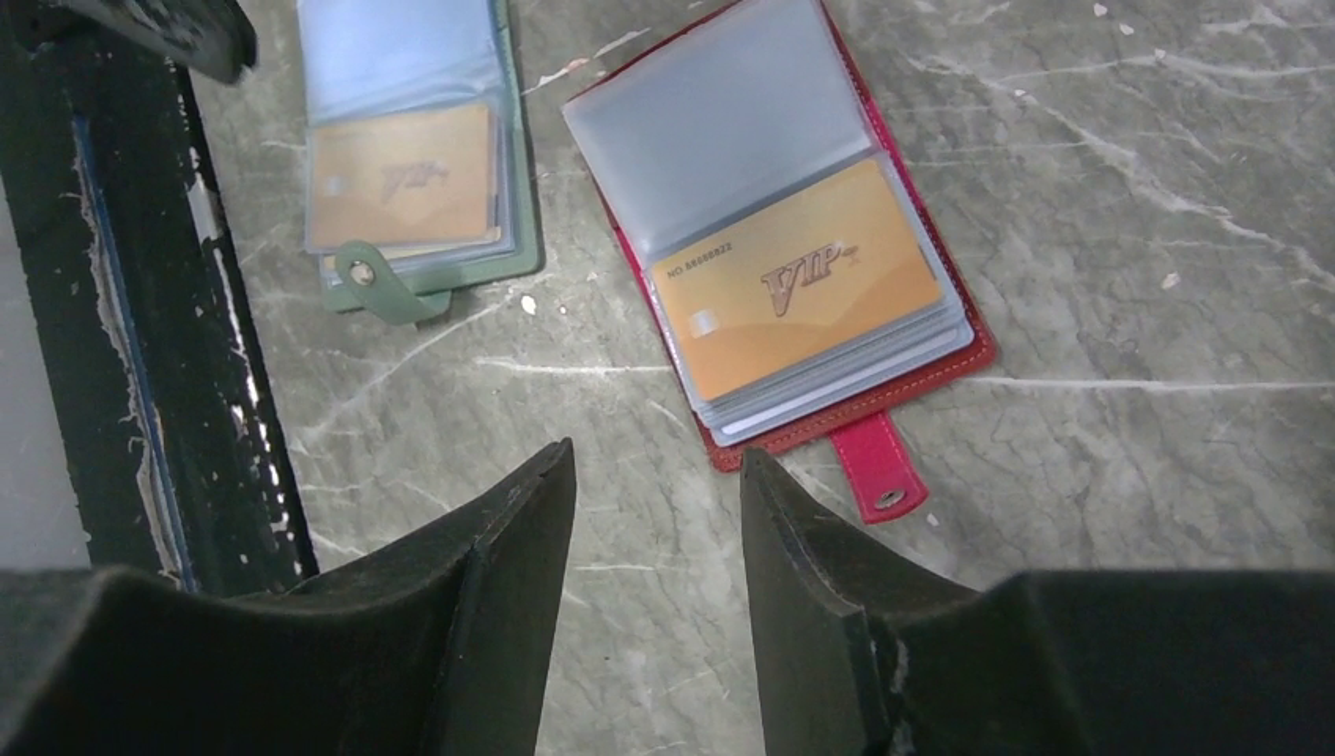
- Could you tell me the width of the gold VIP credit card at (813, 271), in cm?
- 5.4 cm
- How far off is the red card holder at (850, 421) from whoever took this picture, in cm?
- 23.5 cm
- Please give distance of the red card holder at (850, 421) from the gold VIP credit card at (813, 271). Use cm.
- 5.3 cm
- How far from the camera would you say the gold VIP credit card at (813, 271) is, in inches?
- 9.0 in
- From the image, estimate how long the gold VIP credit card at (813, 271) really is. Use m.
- 0.086 m
